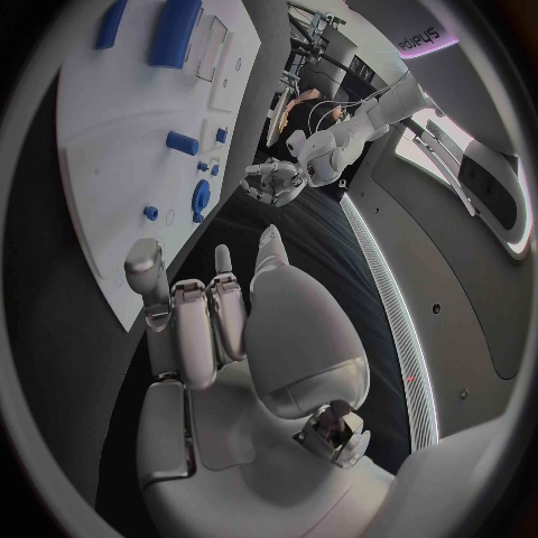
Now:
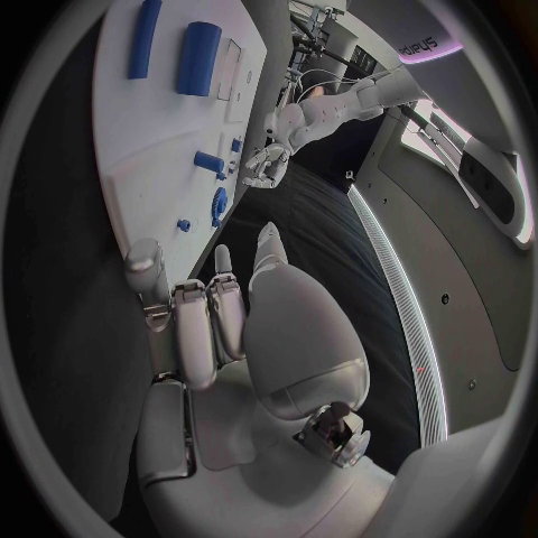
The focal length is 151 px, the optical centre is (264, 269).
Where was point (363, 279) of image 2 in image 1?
[354, 288]
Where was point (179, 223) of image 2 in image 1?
[146, 210]
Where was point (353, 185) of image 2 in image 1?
[346, 194]
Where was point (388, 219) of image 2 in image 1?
[380, 228]
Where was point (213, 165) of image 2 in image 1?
[186, 146]
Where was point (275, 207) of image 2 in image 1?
[265, 210]
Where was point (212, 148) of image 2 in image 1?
[192, 133]
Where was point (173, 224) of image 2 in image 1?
[138, 211]
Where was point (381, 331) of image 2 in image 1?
[371, 340]
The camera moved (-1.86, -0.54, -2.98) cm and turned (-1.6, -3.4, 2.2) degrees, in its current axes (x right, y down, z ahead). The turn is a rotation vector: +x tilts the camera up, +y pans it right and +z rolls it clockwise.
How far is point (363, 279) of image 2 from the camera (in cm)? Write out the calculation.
Match in image 1: (354, 288)
Lens distortion: too large to triangulate
Estimated depth ≈ 112.1 cm
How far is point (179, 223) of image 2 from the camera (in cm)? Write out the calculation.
Match in image 1: (146, 210)
Lens distortion: too large to triangulate
Estimated depth ≈ 17.2 cm
